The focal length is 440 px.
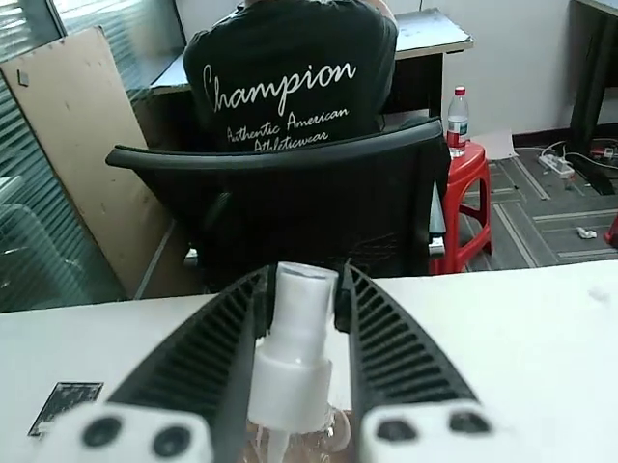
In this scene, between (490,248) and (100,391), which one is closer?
(100,391)

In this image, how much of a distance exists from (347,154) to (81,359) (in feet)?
1.482

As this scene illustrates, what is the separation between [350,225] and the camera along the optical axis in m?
0.716

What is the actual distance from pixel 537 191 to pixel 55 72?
189.8 centimetres

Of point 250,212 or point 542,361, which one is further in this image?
point 250,212

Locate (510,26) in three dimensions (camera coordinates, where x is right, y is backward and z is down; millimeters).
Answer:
(934, -1988, -908)

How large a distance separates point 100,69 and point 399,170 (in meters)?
1.077

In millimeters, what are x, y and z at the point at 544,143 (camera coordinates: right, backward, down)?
(1255, -2297, -438)

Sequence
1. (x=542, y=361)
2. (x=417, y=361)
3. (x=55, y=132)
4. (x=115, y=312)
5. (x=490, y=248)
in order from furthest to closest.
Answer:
(x=490, y=248) → (x=55, y=132) → (x=115, y=312) → (x=542, y=361) → (x=417, y=361)

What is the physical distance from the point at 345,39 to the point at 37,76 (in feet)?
2.504

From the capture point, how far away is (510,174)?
84.01 inches

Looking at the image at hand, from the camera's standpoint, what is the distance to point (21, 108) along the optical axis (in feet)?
3.367

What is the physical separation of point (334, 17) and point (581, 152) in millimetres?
1820

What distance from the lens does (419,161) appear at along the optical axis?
0.635 metres

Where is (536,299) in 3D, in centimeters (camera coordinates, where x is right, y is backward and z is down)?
(28.9, -54.6, 9.0)

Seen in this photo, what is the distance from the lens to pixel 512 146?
223.1 centimetres

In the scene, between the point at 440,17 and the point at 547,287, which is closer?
the point at 547,287

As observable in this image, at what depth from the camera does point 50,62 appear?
1.119m

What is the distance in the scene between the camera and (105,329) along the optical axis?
24.74 inches

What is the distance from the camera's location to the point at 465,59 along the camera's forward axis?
2.058 metres

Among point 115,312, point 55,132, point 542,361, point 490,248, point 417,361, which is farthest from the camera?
point 490,248

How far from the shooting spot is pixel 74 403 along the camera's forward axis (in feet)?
1.732

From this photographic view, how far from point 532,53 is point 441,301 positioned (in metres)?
1.948
